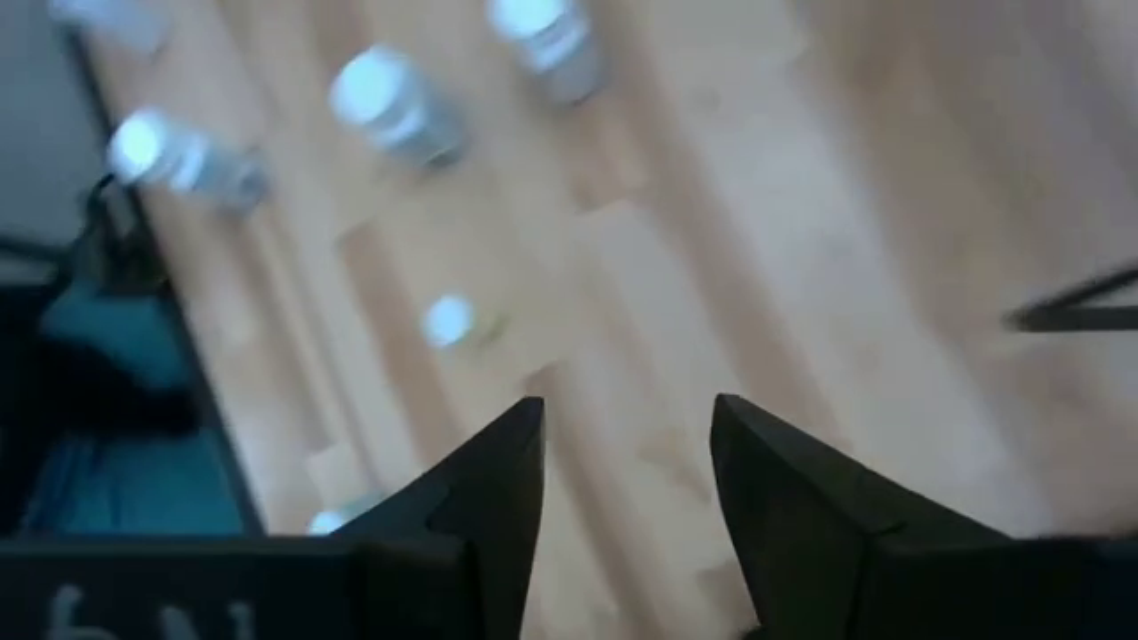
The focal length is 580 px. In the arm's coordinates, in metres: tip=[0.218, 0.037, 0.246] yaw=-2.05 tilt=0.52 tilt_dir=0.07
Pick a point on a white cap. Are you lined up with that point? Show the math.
White cap: at (368, 82)
Spot straight below the gripper: (714, 388)
Error right in the image: about -0.182 m
Error up in the image: about 0.172 m
Image right, in the arm's axes = (cos(yaw), sin(yaw)) = (cos(-2.05), sin(-2.05)) = (-0.461, -0.887)
Image up, in the arm's axes = (-sin(yaw), cos(yaw)) = (0.887, -0.461)
Move = error right * image right + error up * image up = -0.182 * (-0.461, -0.887) + 0.172 * (0.887, -0.461) = (0.236, 0.082) m
Target = tip + move = (0.218, 0.037) + (0.236, 0.082) = (0.454, 0.119) m
Length of the move = sqrt(0.236^2 + 0.082^2) = 0.250 m
Lined up (within 0.02 m)? 0.250 >= 0.02, so no
